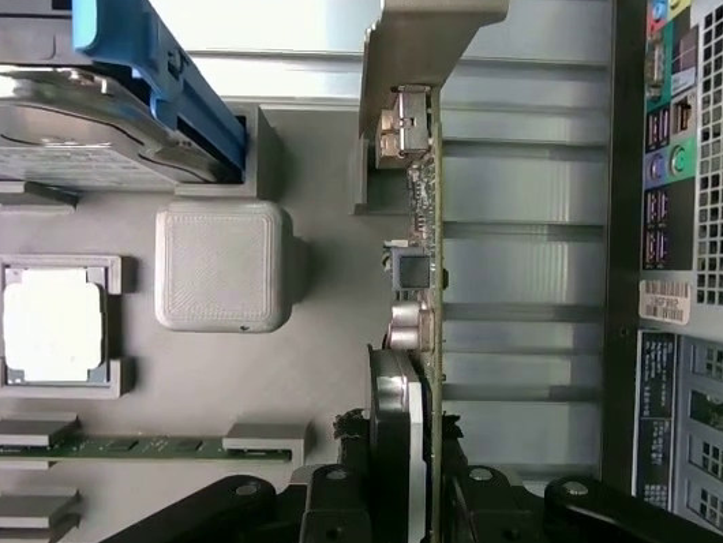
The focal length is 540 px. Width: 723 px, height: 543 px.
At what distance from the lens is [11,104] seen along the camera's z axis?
11.5cm

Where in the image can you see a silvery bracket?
(423, 23)

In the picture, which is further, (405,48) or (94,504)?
(94,504)

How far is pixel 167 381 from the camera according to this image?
25.6 cm

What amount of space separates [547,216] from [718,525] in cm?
15.0

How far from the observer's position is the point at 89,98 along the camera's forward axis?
0.386ft

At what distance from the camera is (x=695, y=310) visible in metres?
0.206

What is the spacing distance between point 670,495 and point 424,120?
0.725 ft

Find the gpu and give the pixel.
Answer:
(426,235)

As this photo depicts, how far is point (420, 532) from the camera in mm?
123

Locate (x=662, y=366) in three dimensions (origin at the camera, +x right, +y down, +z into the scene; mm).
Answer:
(140, 44, 245)

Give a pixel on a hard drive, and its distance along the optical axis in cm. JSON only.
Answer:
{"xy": [56, 145], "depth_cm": 15.3}

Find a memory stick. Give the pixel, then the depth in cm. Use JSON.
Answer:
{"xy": [137, 446], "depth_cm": 24.0}

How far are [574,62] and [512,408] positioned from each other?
0.172 meters

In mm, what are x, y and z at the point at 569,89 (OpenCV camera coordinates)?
(102, -89, 260)

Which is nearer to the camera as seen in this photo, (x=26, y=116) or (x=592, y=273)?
(x=26, y=116)

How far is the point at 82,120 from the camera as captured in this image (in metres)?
0.128

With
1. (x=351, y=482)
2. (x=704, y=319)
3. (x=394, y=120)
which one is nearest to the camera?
(x=351, y=482)

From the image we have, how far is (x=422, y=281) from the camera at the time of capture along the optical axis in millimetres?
139

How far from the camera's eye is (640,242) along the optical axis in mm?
245

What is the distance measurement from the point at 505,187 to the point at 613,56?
76mm

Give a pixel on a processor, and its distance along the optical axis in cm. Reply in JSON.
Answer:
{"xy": [53, 330], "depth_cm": 23.9}
